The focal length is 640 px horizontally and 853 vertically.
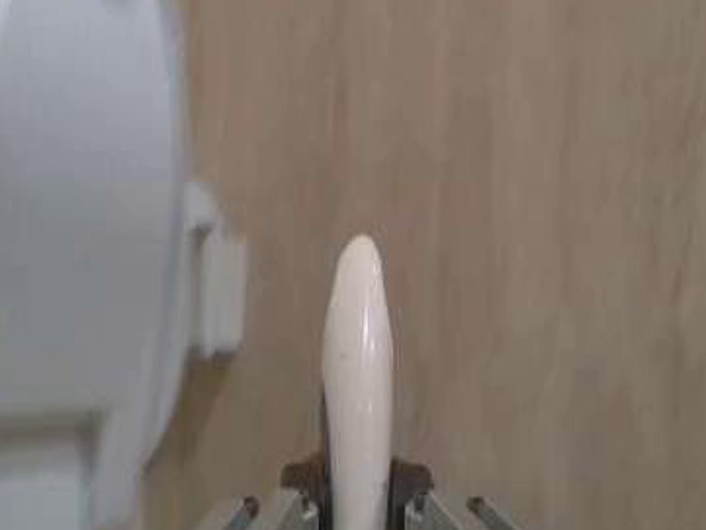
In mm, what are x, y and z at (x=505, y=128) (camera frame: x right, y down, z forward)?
(104, -71, 445)

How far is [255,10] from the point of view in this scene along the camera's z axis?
594 millimetres

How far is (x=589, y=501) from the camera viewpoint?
384 mm

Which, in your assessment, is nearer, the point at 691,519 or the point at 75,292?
the point at 75,292

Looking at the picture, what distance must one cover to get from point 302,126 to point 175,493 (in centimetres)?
27.3

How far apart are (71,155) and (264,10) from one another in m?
0.361

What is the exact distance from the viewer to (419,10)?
496 mm

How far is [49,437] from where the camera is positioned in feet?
0.875

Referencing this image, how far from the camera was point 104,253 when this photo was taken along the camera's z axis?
0.271m

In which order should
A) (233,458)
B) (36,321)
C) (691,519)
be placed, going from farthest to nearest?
(233,458)
(691,519)
(36,321)

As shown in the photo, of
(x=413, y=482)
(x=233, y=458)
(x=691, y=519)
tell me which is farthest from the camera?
(x=233, y=458)

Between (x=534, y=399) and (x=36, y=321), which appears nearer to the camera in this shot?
(x=36, y=321)

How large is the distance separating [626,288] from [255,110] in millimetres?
340

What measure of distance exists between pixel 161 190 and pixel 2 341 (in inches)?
3.29

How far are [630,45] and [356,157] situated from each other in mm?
205

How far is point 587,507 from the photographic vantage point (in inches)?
15.13

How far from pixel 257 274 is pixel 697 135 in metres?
0.339

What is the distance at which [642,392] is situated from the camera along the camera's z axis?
14.84 inches

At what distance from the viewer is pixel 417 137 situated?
482 millimetres

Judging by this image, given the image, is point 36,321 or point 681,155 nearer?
point 36,321

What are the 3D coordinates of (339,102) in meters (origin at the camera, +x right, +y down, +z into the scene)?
(-0.013, -0.100, 0.527)

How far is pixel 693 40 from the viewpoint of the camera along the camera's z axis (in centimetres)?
38.8

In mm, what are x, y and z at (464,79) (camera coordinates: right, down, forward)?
(80, -101, 467)
